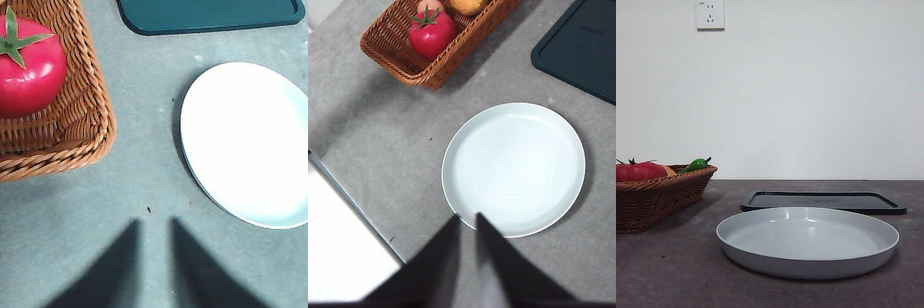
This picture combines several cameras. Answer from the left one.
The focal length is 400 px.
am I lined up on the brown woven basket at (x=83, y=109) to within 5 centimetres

No.

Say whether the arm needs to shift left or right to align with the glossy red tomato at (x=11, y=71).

left

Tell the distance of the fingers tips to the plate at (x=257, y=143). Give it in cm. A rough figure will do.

34

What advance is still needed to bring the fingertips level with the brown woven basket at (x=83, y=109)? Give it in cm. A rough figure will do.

22

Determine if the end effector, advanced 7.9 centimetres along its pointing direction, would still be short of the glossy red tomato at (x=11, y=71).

Yes.

